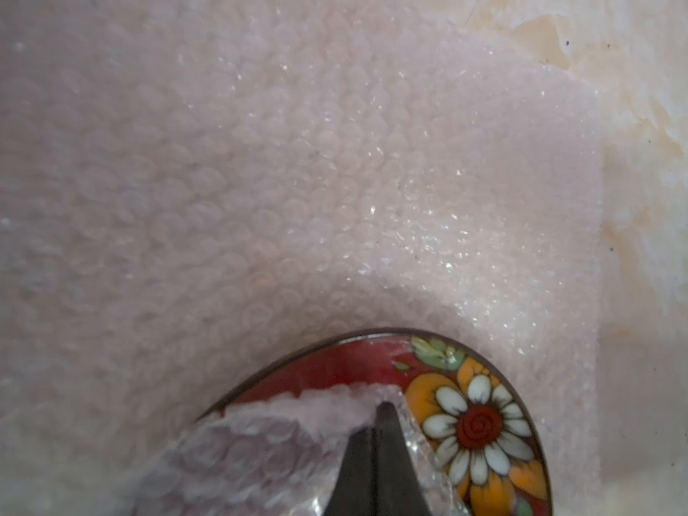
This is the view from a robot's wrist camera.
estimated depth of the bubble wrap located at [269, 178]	10.6 centimeters
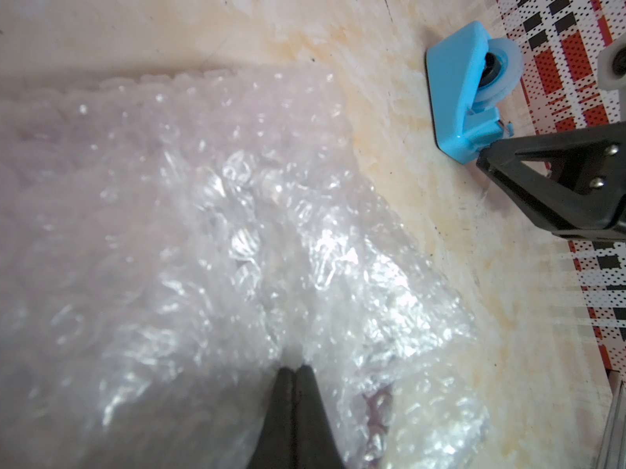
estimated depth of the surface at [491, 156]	21.7 centimeters
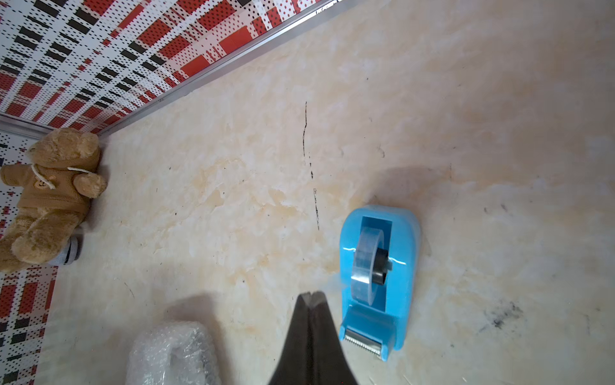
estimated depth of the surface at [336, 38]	26.3 centimeters
